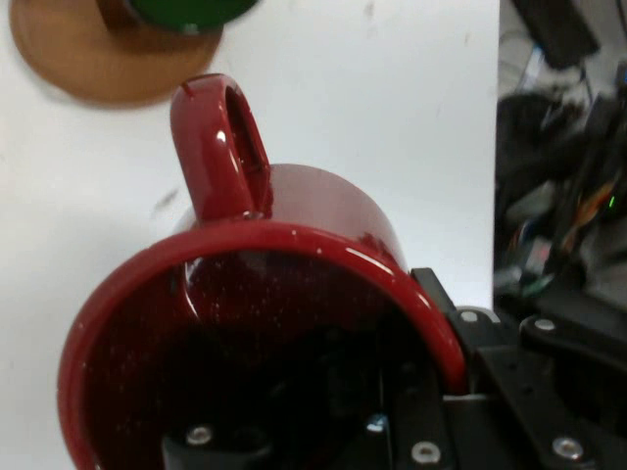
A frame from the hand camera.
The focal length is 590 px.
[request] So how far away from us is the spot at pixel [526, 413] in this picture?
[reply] ~10.4 cm
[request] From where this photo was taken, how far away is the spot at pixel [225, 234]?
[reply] ~12.5 cm
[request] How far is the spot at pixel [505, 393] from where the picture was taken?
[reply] ~11.0 cm
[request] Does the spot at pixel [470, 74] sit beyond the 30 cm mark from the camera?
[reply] yes
